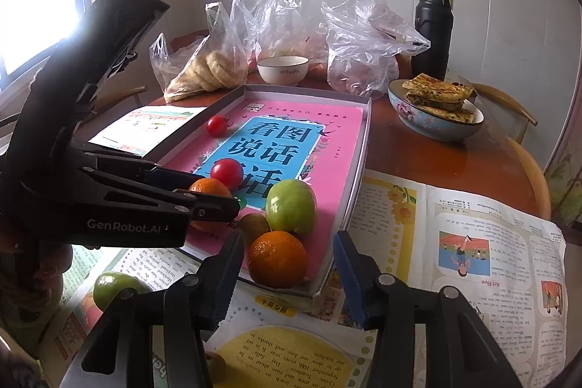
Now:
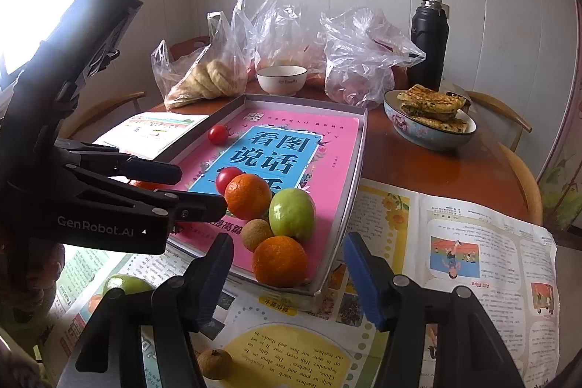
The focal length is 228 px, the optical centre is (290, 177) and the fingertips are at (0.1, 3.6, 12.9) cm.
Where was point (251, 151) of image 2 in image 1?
[250, 142]
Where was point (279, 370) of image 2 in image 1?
[276, 375]
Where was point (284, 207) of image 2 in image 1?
[282, 200]
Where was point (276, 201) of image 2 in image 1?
[274, 193]
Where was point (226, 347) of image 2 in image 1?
[219, 350]
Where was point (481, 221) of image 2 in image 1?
[491, 215]
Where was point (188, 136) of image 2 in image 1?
[186, 128]
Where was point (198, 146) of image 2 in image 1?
[196, 138]
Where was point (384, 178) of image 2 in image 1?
[390, 169]
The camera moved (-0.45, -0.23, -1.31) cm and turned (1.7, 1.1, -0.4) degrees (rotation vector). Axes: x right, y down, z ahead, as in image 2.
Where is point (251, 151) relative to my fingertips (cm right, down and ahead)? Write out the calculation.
Same point in image 1: (250, 142)
Lens distortion: small
Corrected for the turn = (250, 142) rotated by (-1.7, -1.1, 0.4) degrees = (246, 148)
Parallax in x = 246 - 251 = -5 px, too small to triangulate
Depth by eye ~ 29.5 cm
Right of the camera = (x - centre x) * depth / focal length = (251 - 290) * 29.5 / 228 = -5.0 cm
Down from the camera = (y - centre y) * depth / focal length = (151 - 177) * 29.5 / 228 = -3.4 cm
Offset = (right, down, depth) - fingertips = (-5.0, -3.4, 29.5) - (0.1, 3.6, 12.9) = (-5.1, -7.0, 16.6) cm
Is that point where the fingertips would close? no
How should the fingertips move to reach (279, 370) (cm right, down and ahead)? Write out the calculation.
Same point in image 1: (276, 375)
Lens distortion: too large to triangulate
Depth by eye ~ 11.1 cm
Right of the camera ~ -0.7 cm
Down from the camera ~ 13.0 cm
Offset = (right, down, depth) - fingertips = (-0.7, 13.0, 11.1) - (0.1, 3.6, 12.9) = (-0.8, 9.4, -1.8) cm
Is that point where the fingertips would close? no
